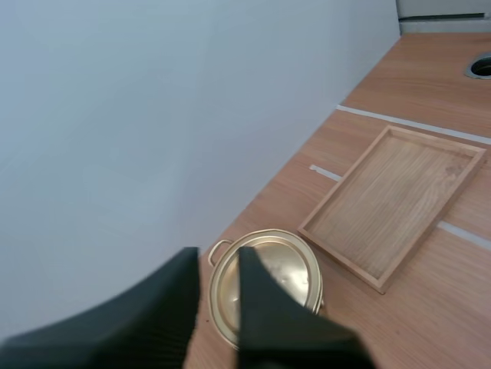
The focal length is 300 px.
For the tray at x=391, y=200, the width is 6.5 inches.
The depth at the tray at x=391, y=200 is 18.5 inches.
Seen from the camera, the pot at x=288, y=265 lies at a depth of 16.3 inches.
